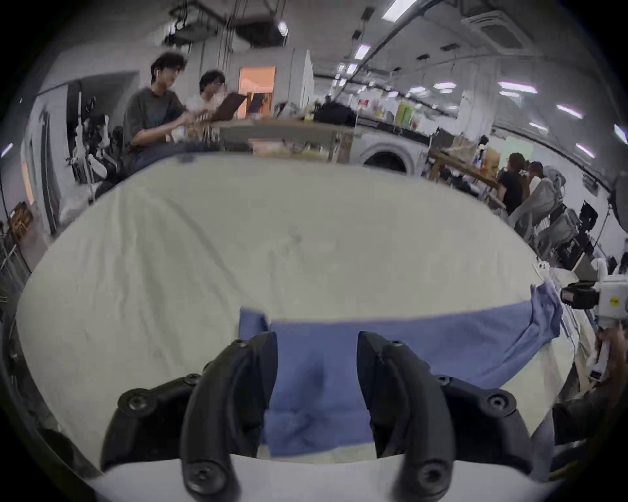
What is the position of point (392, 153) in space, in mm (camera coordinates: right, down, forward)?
(551, -692, 1121)

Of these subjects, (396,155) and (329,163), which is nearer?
(329,163)

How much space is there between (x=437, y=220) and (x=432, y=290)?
12.51 inches

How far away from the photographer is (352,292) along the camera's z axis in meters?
0.243

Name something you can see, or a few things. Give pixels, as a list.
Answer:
- shirt (451, 345)

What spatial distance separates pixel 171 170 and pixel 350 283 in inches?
31.45

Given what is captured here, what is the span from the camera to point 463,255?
1.156 feet

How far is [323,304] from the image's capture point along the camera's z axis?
0.732 ft

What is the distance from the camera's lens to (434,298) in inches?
9.75

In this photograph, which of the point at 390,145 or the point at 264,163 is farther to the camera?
the point at 390,145

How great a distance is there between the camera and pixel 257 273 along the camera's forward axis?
24.6 centimetres

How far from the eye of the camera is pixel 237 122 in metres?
0.761

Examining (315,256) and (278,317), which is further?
(315,256)

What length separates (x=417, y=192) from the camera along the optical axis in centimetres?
66.1

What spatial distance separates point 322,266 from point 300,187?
30.6 centimetres

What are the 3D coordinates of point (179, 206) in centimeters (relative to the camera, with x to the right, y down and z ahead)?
(-31.1, -10.6, 35.0)

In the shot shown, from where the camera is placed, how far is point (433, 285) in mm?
268

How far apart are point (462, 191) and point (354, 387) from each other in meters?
4.582
